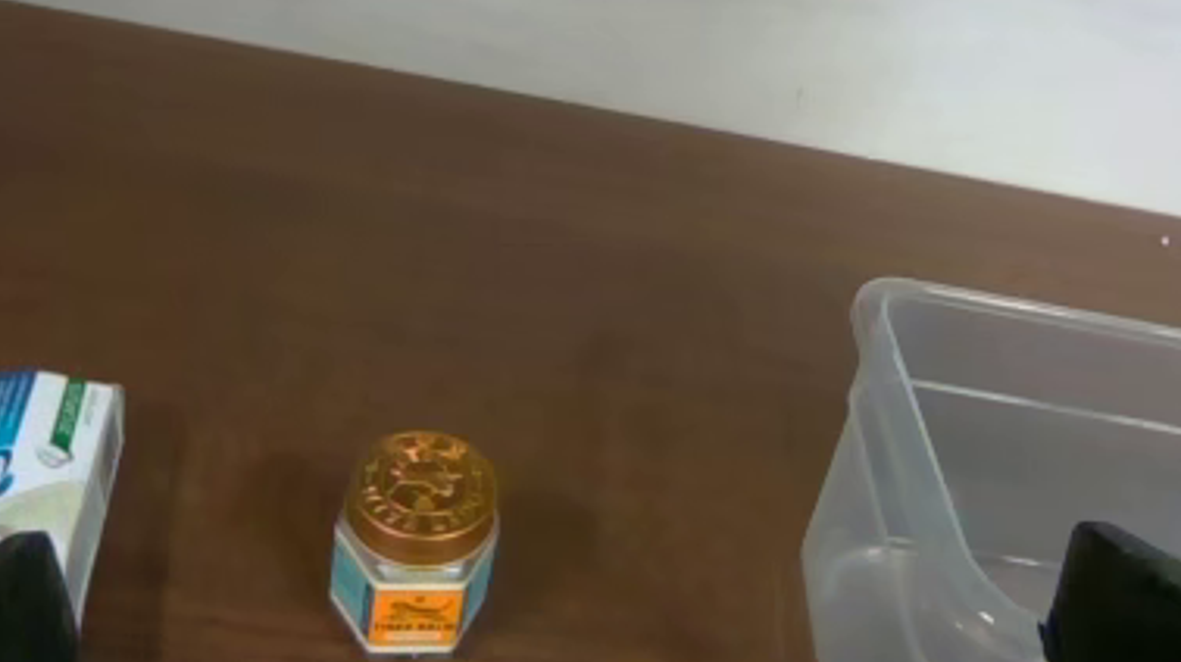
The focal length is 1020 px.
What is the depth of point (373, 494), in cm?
25.8
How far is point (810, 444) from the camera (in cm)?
38.7
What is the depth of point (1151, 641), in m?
0.08
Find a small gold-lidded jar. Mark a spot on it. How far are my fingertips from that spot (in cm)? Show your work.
Where the fingertips would meet: at (563, 583), depth ≈ 9.5 cm
Small gold-lidded jar: at (420, 516), depth ≈ 25.5 cm
Ahead = object depth - fingertip depth = 25.5 - 9.5 = 16.0 cm
Right of the fingertips ≈ -3.8 cm
Down from the fingertips ≈ 4.0 cm
Distance = sqrt(ahead^2 + right^2 + down^2) = sqrt(16.0^2 + (-3.8)^2 + 4.0^2) = 16.9 cm
